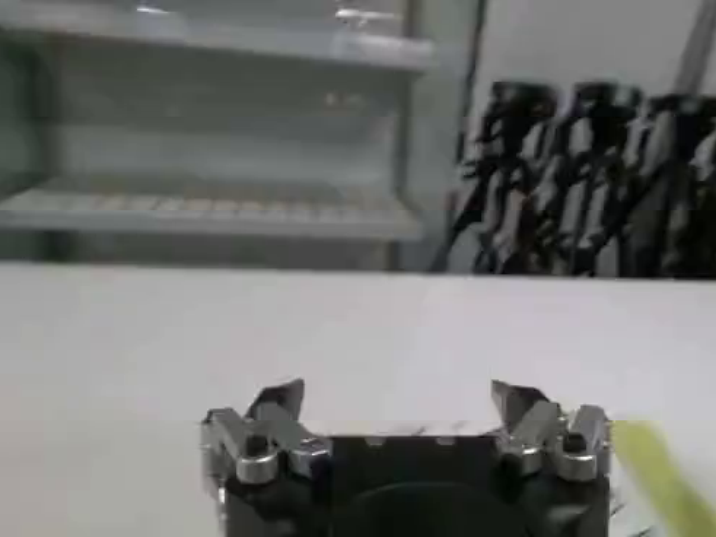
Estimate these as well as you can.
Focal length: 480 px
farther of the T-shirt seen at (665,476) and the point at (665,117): The point at (665,117).
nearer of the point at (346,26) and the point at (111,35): The point at (111,35).
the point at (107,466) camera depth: 29.7 cm.
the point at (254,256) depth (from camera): 139.5 cm.
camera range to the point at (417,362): 43.6 cm.
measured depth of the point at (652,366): 46.1 cm.
